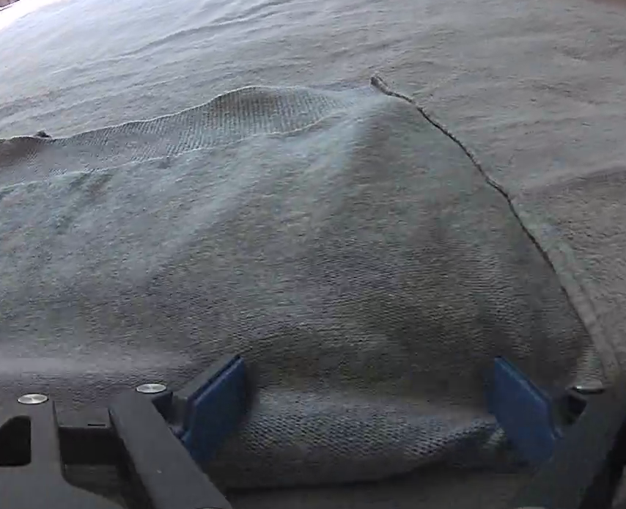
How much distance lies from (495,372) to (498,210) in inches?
3.45

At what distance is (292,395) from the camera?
15.1cm

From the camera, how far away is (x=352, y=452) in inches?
4.83

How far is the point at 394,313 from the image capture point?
0.530 feet

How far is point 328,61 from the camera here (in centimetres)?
41.4

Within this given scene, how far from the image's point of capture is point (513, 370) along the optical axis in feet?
0.37

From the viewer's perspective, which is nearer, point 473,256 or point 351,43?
point 473,256

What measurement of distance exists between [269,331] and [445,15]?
16.99 inches

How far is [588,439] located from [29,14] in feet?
4.33

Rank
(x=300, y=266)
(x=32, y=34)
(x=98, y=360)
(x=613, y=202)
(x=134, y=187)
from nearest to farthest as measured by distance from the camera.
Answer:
(x=98, y=360)
(x=300, y=266)
(x=613, y=202)
(x=134, y=187)
(x=32, y=34)

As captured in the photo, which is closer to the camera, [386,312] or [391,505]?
[391,505]

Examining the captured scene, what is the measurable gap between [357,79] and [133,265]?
0.779ft

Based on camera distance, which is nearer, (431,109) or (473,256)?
(473,256)

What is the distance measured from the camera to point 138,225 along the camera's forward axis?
0.23 metres

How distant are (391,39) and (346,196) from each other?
286mm

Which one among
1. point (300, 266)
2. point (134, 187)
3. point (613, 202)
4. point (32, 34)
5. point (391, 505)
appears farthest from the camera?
point (32, 34)

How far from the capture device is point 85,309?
0.601 feet

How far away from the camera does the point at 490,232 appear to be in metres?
0.18

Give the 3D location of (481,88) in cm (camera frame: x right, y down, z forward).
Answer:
(11.0, -11.0, 33.9)

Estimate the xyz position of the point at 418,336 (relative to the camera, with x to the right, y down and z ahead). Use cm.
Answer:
(3.0, 2.4, 15.6)

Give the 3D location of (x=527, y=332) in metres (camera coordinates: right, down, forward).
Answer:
(0.063, 0.024, 0.151)

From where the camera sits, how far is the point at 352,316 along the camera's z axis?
0.536ft

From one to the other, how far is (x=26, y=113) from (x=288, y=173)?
0.34 metres
